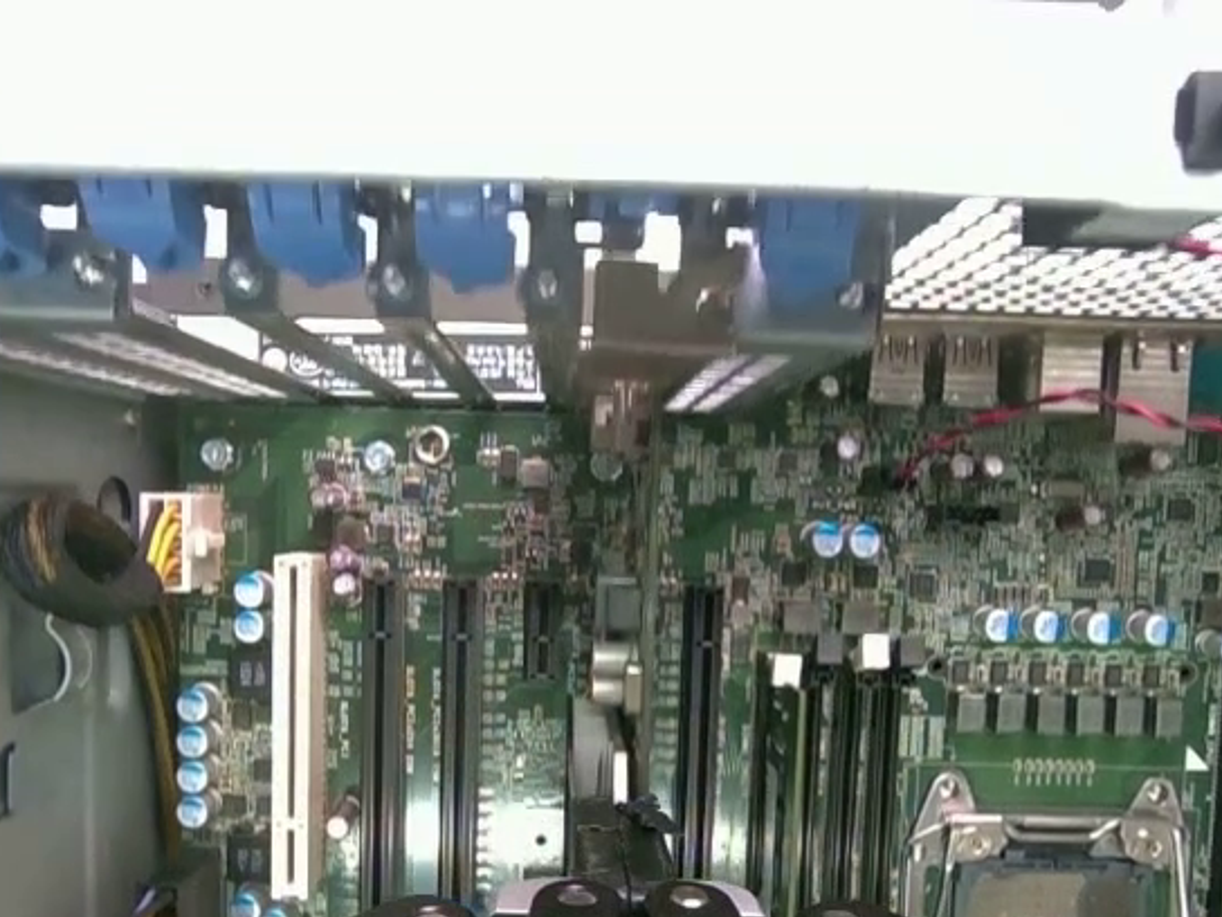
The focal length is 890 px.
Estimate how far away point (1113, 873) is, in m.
0.232
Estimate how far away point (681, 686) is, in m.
0.229
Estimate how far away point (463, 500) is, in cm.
22.8
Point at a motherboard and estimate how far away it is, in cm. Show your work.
Location: (919, 668)
Edges: (183, 636), (1221, 709)
Apparent size = √((1221 − 183)² + (709 − 636)²) = 1041 px
Real size ≈ 27.3 cm
Depth = focal length × real size ÷ apparent size = 890 × 27.3 ÷ 1041 = 23.3 cm
